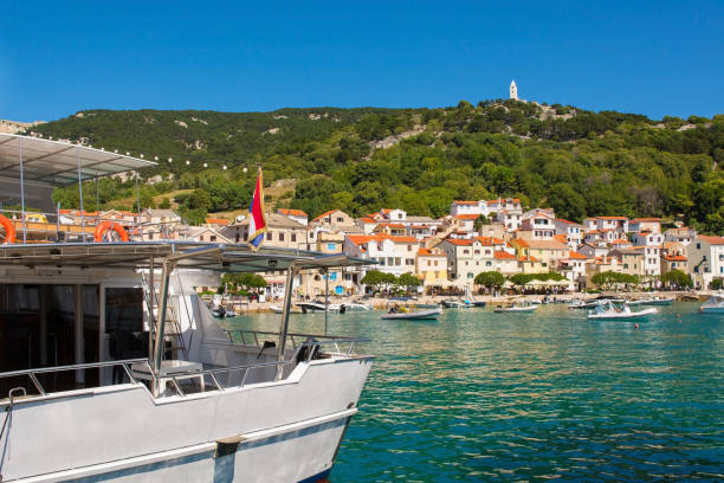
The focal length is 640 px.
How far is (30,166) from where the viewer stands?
10.9 metres

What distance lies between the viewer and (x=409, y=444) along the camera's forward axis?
1262 centimetres

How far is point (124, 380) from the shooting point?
893 cm

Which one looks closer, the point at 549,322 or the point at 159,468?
the point at 159,468

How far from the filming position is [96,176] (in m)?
11.8

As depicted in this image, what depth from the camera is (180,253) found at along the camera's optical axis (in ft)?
22.9

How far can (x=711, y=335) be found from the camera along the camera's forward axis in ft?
117

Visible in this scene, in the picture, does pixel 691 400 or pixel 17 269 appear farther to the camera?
pixel 691 400

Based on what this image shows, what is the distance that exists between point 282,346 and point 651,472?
6.59 metres

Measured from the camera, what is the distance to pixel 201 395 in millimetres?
7285

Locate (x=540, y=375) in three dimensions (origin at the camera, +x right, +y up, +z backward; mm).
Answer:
(5898, -4448, -21203)

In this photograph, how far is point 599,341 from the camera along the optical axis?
33.1 meters

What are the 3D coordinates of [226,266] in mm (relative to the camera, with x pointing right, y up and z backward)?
(-2091, -393, -9883)

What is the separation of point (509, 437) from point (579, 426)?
6.17ft

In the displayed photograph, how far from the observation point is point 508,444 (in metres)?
12.5

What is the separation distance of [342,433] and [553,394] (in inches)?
393

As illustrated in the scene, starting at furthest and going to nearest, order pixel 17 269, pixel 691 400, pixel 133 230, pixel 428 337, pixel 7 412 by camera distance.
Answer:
pixel 428 337
pixel 691 400
pixel 133 230
pixel 17 269
pixel 7 412

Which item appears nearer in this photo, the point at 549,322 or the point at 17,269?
the point at 17,269

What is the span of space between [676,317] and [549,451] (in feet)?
149

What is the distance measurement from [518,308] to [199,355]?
53.7 m

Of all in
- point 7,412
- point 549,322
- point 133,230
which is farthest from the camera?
point 549,322

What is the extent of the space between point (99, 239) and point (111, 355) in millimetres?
1800

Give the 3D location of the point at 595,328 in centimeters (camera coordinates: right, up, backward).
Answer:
(1525, -568, -4178)
